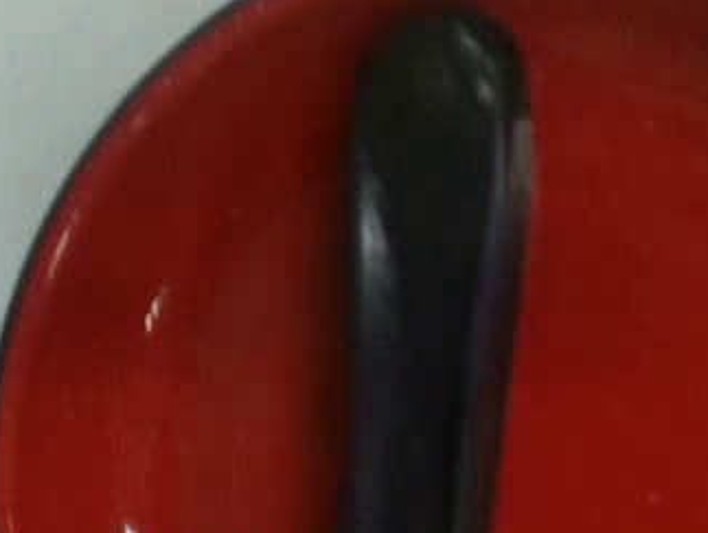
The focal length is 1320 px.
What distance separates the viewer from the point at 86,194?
308 millimetres

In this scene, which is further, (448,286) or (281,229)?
(281,229)

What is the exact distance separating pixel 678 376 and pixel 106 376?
136mm

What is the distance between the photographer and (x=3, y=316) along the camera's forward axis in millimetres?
340

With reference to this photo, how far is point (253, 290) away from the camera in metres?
0.327

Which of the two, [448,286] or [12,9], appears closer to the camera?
[448,286]

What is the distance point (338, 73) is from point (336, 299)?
0.177 feet

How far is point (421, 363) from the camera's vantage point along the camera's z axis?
286 millimetres

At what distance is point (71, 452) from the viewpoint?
31.6 centimetres

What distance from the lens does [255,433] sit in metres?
0.322

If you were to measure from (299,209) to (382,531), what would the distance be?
0.086 meters

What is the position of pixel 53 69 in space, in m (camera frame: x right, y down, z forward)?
(-0.078, -0.051, 0.348)

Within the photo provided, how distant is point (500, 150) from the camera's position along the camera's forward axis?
288mm

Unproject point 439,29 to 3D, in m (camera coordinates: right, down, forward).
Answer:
(0.018, -0.051, 0.293)

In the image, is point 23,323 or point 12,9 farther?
point 12,9

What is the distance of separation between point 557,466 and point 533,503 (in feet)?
0.034

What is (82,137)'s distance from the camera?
344 mm

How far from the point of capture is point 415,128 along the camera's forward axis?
11.44 inches

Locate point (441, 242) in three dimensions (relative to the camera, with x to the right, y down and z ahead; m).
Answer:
(0.019, -0.005, 0.288)

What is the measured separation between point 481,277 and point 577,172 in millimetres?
47
